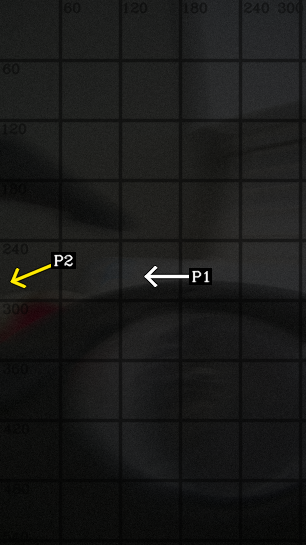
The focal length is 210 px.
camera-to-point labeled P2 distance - 486 mm
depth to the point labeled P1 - 585 mm
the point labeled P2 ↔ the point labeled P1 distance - 328 mm
